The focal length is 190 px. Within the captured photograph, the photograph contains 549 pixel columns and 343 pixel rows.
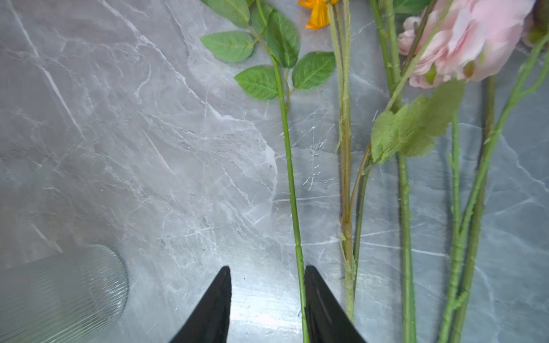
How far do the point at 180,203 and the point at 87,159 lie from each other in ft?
0.448

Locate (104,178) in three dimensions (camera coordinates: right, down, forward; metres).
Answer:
(-0.190, 0.014, 0.224)

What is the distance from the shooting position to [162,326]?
0.627 ft

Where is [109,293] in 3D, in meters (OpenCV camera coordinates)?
(-0.161, 0.122, 0.196)

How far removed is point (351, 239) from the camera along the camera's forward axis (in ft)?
0.535

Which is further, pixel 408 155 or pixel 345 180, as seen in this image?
pixel 345 180

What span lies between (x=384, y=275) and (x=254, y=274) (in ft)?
0.373

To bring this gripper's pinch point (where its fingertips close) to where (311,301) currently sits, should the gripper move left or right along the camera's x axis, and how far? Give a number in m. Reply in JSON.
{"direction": "right", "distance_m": 0.019}

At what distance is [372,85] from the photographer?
0.606 ft

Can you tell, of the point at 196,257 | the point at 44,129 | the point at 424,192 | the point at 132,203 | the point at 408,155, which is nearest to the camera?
the point at 408,155

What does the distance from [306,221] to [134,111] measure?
22.8 centimetres

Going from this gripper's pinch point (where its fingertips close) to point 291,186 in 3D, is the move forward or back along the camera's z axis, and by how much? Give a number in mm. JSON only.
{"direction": "forward", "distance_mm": 90}

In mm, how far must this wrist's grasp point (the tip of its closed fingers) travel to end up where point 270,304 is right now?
107

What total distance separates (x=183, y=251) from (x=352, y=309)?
0.164m

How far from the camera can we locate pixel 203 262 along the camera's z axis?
0.629 ft

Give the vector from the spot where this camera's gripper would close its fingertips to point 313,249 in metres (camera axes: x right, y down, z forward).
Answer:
(0.043, 0.022, 0.081)

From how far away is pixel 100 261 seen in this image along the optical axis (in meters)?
0.203

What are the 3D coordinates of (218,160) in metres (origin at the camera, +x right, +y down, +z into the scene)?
(-0.052, -0.005, 0.202)

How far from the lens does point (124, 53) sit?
242 millimetres

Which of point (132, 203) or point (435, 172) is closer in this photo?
point (435, 172)

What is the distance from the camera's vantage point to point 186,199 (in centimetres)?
20.3

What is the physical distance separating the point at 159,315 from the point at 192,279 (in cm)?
4.8

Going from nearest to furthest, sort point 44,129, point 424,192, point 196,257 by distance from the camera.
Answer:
point 424,192 → point 196,257 → point 44,129

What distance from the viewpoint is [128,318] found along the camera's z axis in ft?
0.651

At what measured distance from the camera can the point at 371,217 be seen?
17.1cm

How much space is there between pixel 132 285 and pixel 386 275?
24.8cm

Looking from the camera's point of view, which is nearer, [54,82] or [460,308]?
[460,308]
